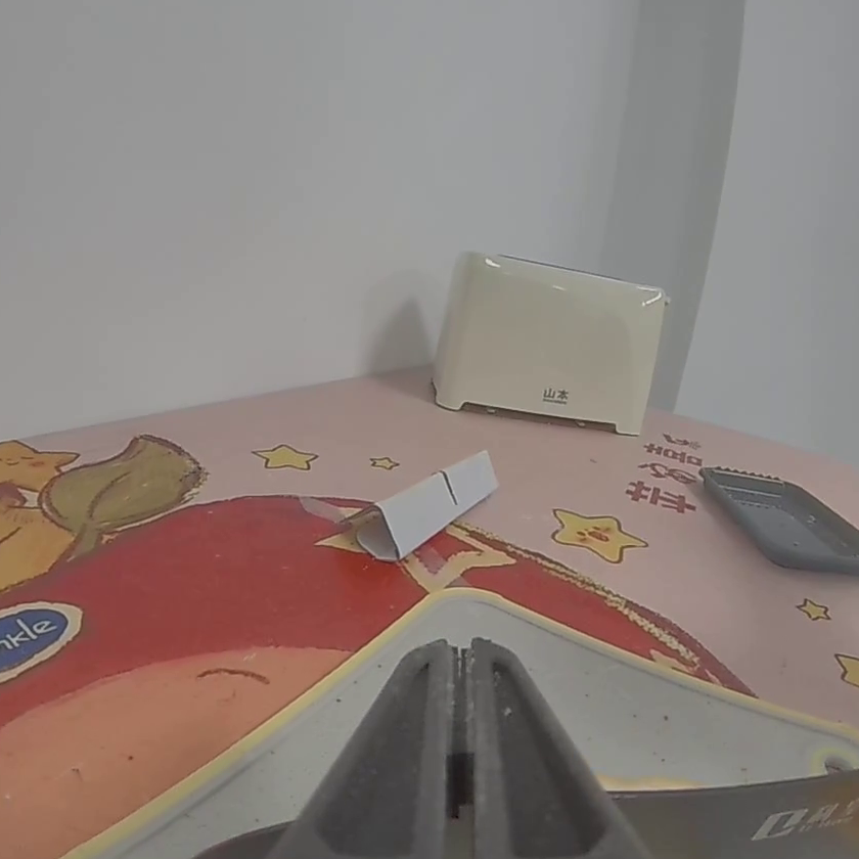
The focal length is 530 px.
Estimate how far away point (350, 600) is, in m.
0.218
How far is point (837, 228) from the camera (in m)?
1.088
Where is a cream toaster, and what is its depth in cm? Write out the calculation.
Pixel: (550, 367)
Edge pixels: (443, 325), (654, 368)
Size in the image = sqrt((654 - 443)**2 + (368 - 325)**2) = 215 px
Physical size ~ 23.2 cm
Depth = focal length * physical size / size in the image = 530 * 23.2 / 215 = 57.2 cm
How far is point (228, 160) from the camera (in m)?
0.369
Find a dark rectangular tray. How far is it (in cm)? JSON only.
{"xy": [796, 518], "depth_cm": 39.3}
